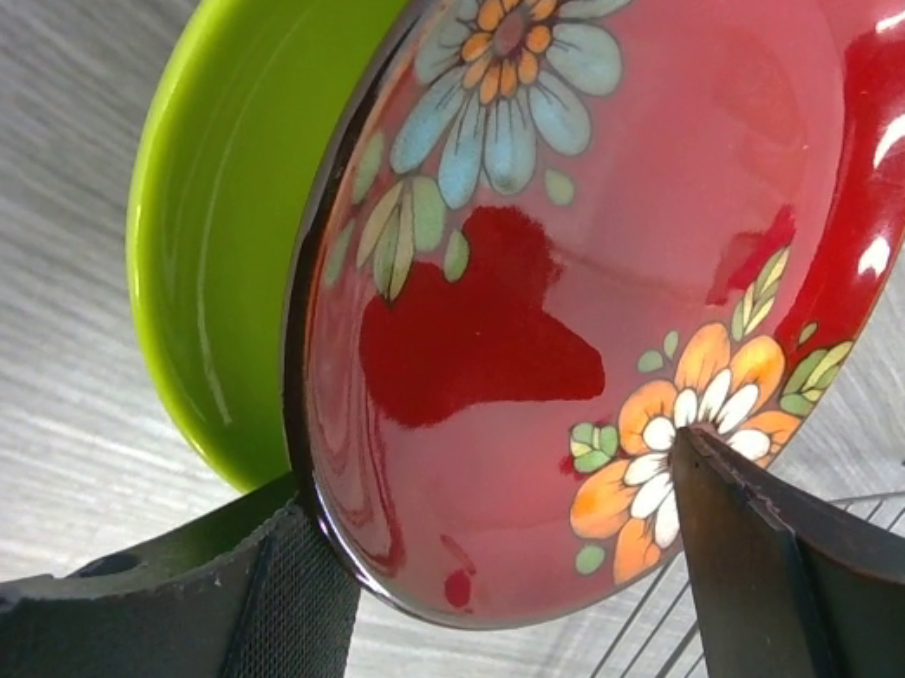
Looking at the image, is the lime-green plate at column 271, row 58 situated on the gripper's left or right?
Left
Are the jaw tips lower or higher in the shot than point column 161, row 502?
Higher
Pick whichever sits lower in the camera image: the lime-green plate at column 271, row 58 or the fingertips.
The fingertips
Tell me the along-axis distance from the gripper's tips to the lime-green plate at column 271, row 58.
Around 2 centimeters
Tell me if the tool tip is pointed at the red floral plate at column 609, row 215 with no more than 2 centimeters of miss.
No
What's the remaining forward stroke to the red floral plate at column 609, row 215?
Around 3 centimeters
